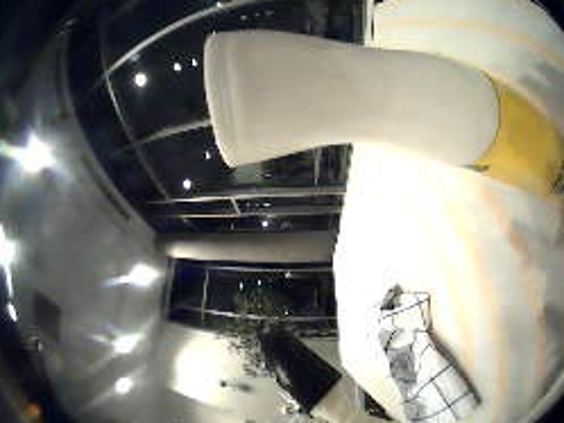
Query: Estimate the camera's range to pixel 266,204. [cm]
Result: Approx. 311 cm
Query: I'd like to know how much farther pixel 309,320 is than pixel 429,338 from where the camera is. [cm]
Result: Approx. 290 cm
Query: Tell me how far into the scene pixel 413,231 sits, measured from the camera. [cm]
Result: Approx. 29 cm
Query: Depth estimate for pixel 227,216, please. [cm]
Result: Approx. 310 cm
